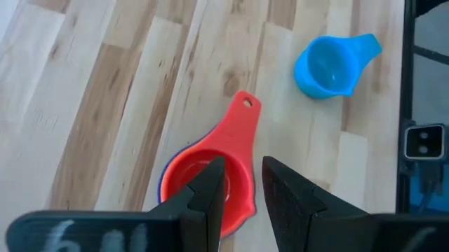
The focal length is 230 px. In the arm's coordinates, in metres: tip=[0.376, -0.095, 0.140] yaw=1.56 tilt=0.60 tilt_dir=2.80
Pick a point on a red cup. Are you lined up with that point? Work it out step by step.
Red cup: at (226, 143)
Where the gripper would land if lowered vertically: (206, 173)
Gap right in the image ≈ 0.009 m
Gap up in the image ≈ 0.025 m
Image right, in the arm's axes = (cos(yaw), sin(yaw)) = (cos(1.56), sin(1.56)) = (0.011, 1.000)
Image up, in the arm's axes = (-sin(yaw), cos(yaw)) = (-1.000, 0.011)
Move = gap right × image right + gap up × image up = 0.009 × (0.011, 1.000) + 0.025 × (-1.000, 0.011) = (-0.025, 0.009) m
Target = tip + move = (0.376, -0.095) + (-0.025, 0.009) = (0.351, -0.086) m
Distance to move = √((-0.025)² + 0.009²) = 0.027 m
Lined up (within 0.02 m)? 0.027 ≥ 0.02, so no
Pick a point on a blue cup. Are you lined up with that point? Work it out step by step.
Blue cup: at (332, 61)
Where the gripper would land if lowered vertically: (206, 173)
Gap right in the image ≈ 0.158 m
Gap up in the image ≈ 0.140 m
Image right, in the arm's axes = (cos(yaw), sin(yaw)) = (cos(1.56), sin(1.56)) = (0.011, 1.000)
Image up, in the arm's axes = (-sin(yaw), cos(yaw)) = (-1.000, 0.011)
Move = gap right × image right + gap up × image up = 0.158 × (0.011, 1.000) + 0.140 × (-1.000, 0.011) = (-0.138, 0.160) m
Target = tip + move = (0.376, -0.095) + (-0.138, 0.160) = (0.238, 0.065) m
Distance to move = √((-0.138)² + 0.160²) = 0.211 m
Lined up (within 0.02 m)? 0.211 ≥ 0.02, so no
